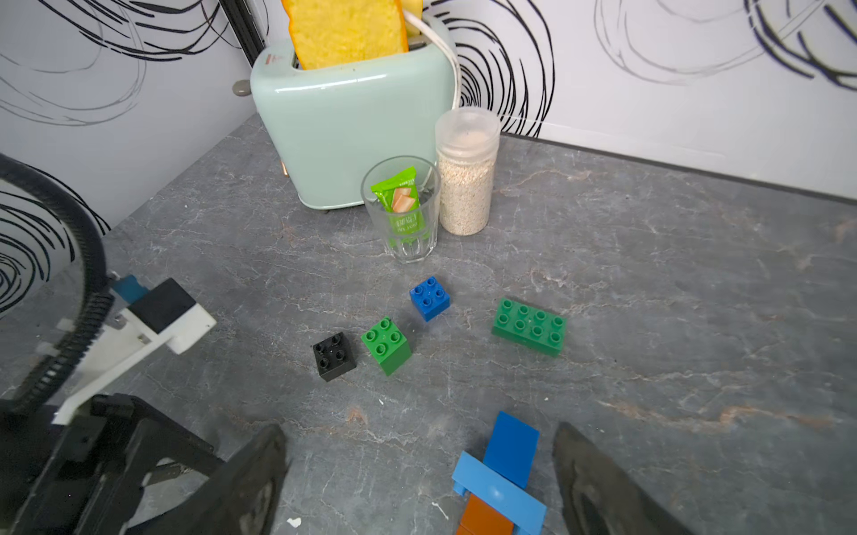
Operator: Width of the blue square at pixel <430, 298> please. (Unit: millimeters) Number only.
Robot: 34
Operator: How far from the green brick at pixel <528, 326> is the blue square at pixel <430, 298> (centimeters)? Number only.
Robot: 9.9
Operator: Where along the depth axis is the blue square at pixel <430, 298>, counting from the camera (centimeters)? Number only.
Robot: 30.9
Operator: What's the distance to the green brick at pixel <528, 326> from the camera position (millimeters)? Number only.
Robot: 288
